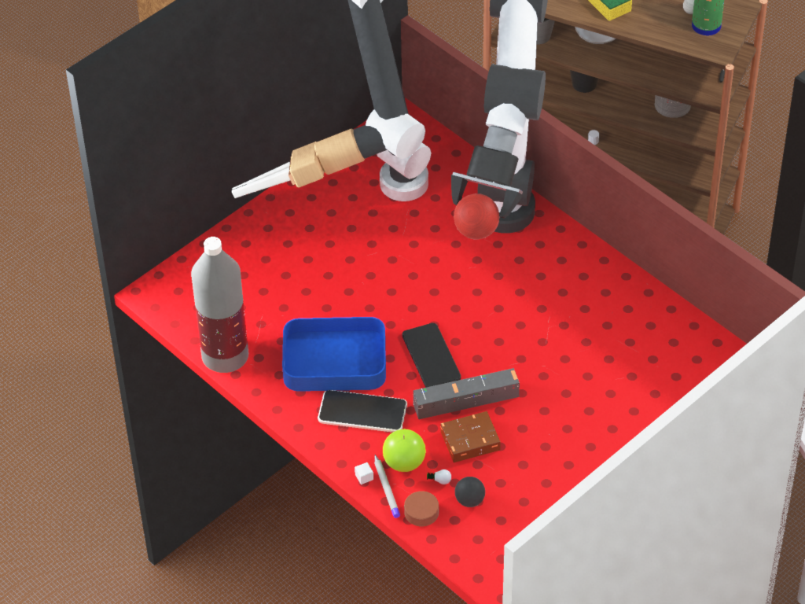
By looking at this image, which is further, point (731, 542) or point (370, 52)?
point (731, 542)

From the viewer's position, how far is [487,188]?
4.612 metres

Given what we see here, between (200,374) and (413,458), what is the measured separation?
0.478 m

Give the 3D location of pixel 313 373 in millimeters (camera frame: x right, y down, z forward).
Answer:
(-165, 133, 4457)

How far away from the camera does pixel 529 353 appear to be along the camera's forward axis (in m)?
4.485

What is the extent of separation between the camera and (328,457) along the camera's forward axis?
4.336 meters

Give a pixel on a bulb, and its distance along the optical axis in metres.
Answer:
(440, 476), 4.276 metres

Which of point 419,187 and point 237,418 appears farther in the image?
point 237,418

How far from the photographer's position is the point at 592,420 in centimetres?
438.1

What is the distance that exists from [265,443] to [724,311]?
4.151 ft

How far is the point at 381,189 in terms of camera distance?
4.754 meters

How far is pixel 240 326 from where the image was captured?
4.394 m

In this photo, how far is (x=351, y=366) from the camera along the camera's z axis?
4468 millimetres

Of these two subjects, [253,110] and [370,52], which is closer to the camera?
[370,52]

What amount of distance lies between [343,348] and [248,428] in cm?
79.5

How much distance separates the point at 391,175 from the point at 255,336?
1.486 feet

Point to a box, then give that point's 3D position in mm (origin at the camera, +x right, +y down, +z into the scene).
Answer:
(466, 393), at (116, 166, 4370)

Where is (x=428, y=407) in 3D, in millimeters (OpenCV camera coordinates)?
(46, 192, 4368)

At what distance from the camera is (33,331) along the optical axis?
5.714 meters
